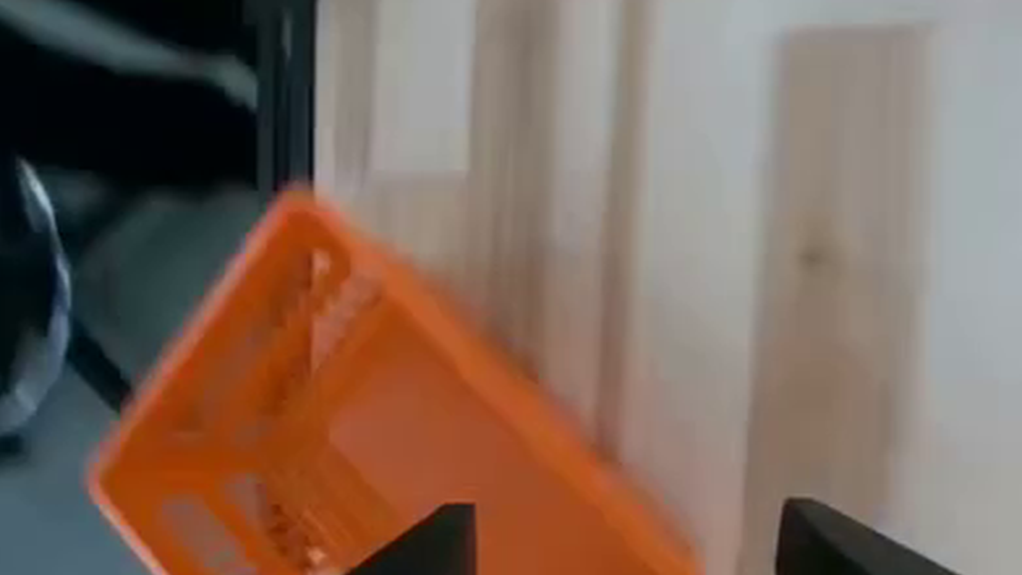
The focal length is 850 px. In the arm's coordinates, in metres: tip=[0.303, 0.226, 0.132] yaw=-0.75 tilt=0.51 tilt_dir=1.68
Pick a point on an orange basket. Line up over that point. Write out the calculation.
Orange basket: pixel (333, 414)
Going straight down, the gripper lands at: (776, 440)
Gap right in the picture ~ -0.153 m
Gap up in the picture ~ 0.003 m
Picture right, in the arm's axes = (cos(yaw), sin(yaw)) = (cos(-0.75), sin(-0.75)) = (0.732, -0.682)
Picture up, in the arm's axes = (-sin(yaw), cos(yaw)) = (0.682, 0.732)
Move = gap right * picture right + gap up * picture up = -0.153 * (0.732, -0.682) + 0.003 * (0.682, 0.732) = (-0.110, 0.107) m
Target = tip + move = (0.303, 0.226) + (-0.110, 0.107) = (0.193, 0.333) m
Distance to move = sqrt((-0.110)**2 + 0.107**2) = 0.153 m
Lined up already (within 0.02 m)? 0.153 >= 0.02, so no
